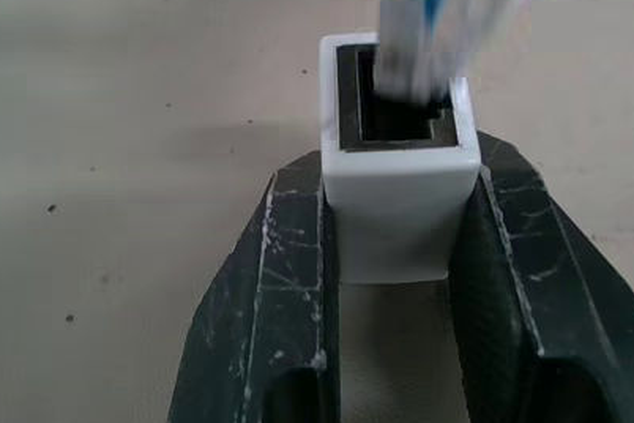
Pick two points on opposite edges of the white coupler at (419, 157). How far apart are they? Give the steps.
True span ≈ 1.9 cm
Edges: (322, 159), (480, 156)
Span in the image = √((480 - 322)² + (159 - 156)²) = 158 px
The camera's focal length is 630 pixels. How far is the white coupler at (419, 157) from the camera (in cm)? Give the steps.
Distance = focal length × true span / span in the image = 630 × 1.9 / 158 = 7.6 cm
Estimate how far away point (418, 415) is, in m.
0.081
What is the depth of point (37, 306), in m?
0.091
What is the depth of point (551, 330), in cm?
5.9
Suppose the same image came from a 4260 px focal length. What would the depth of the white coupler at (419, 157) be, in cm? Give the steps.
Distance = focal length × true span / span in the image = 4260 × 1.9 / 158 = 51.2 cm
